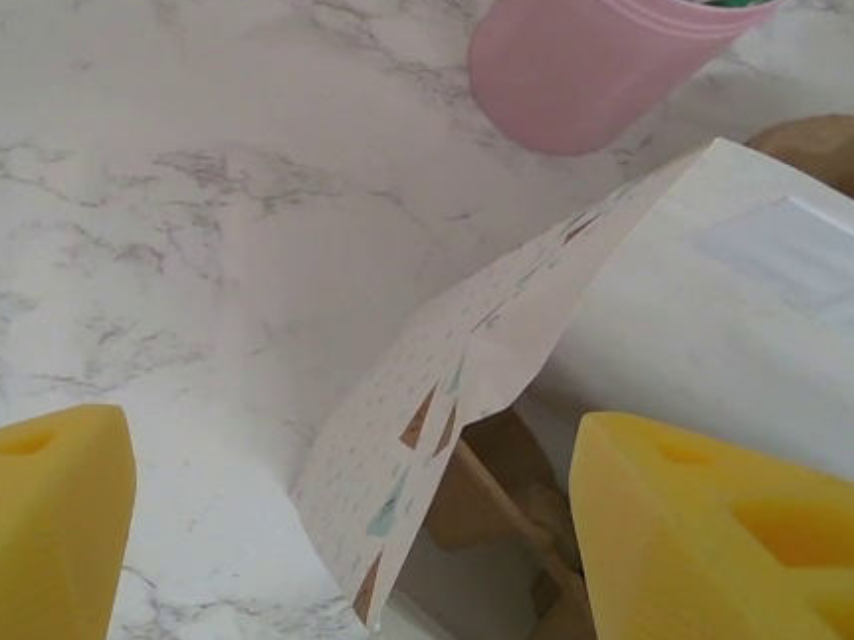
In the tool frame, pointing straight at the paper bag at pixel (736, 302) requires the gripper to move down.
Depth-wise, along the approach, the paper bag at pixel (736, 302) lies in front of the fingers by 11.3 cm.
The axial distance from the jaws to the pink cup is 27.0 cm.
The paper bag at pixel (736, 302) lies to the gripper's right.
